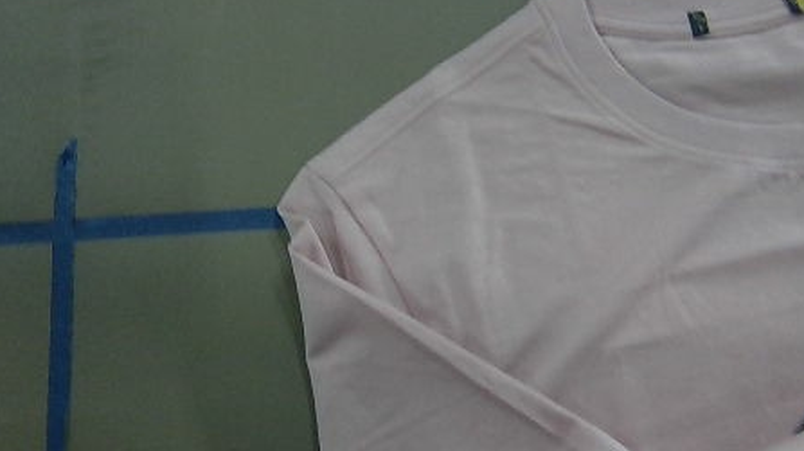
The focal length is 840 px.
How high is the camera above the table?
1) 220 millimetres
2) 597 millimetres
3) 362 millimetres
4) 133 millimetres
3)
